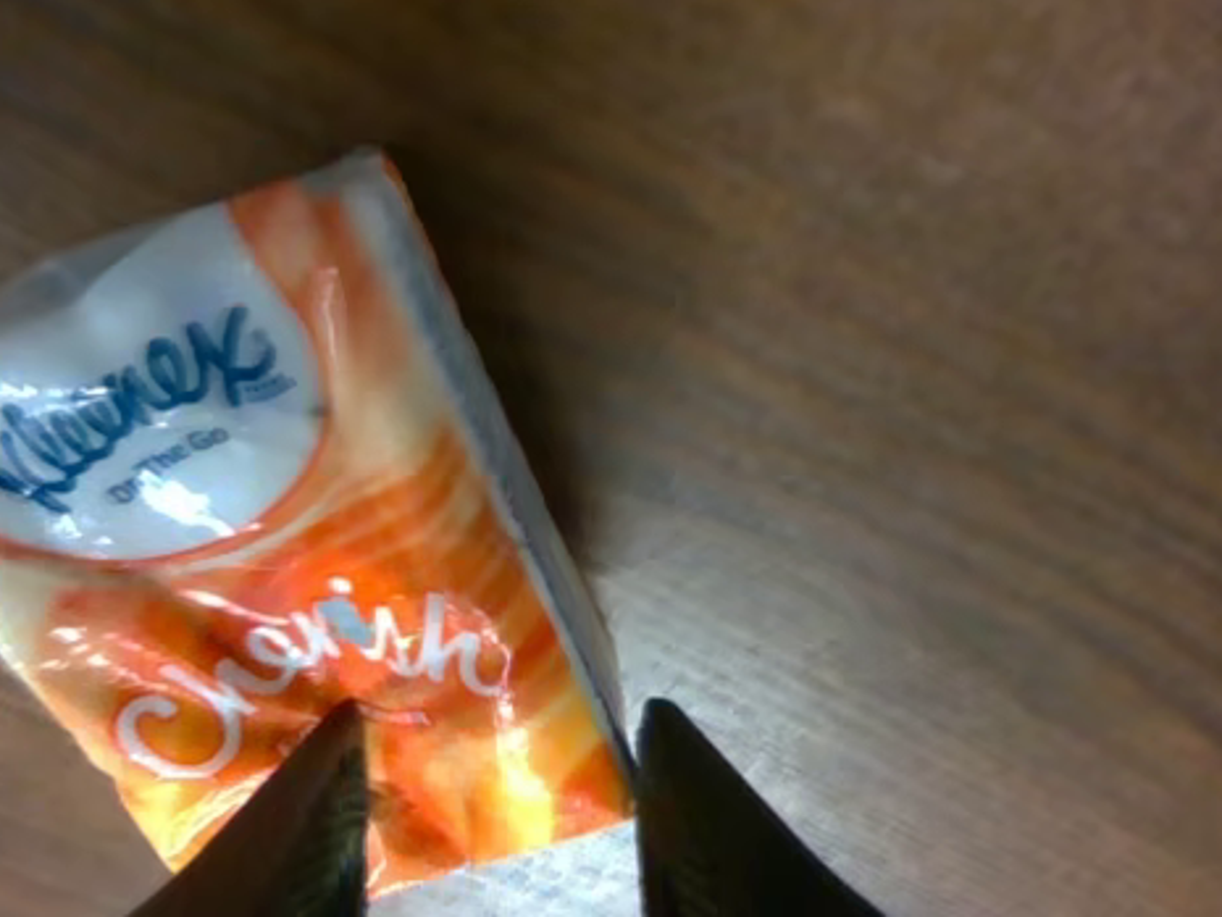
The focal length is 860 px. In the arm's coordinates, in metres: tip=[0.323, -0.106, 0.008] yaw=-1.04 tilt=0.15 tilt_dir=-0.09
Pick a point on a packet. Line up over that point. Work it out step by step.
Packet: at (187, 466)
Spot straight below the gripper: (500, 747)
Error right in the picture ≈ -0.029 m
Error up in the picture ≈ 0.036 m
Picture right, in the arm's axes = (cos(yaw), sin(yaw)) = (cos(-1.04), sin(-1.04)) = (0.506, -0.862)
Picture up, in the arm's axes = (-sin(yaw), cos(yaw)) = (0.862, 0.506)
Move = error right * picture right + error up * picture up = -0.029 * (0.506, -0.862) + 0.036 * (0.862, 0.506) = (0.016, 0.043) m
New position = tip + move = (0.323, -0.106) + (0.016, 0.043) = (0.339, -0.063) m
Distance to move = sqrt(0.016^2 + 0.043^2) = 0.046 m
Lined up before moving (within 0.02 m)? 0.046 >= 0.02, so no
